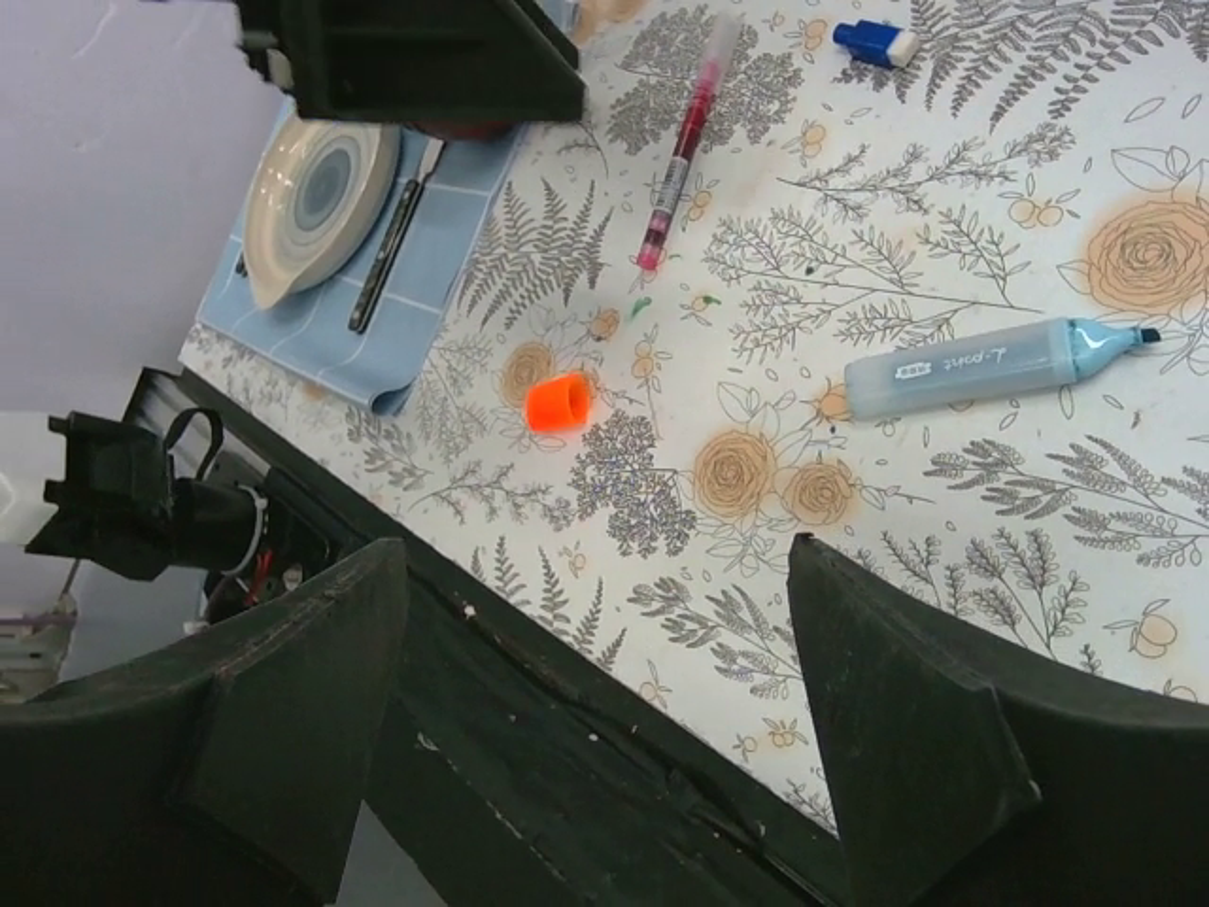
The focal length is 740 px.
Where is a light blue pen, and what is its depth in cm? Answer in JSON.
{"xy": [1064, 350], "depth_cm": 25.0}
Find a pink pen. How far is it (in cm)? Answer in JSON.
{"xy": [724, 36], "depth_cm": 39.3}
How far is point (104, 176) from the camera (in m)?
0.660
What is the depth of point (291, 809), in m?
0.096
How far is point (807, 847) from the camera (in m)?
0.276
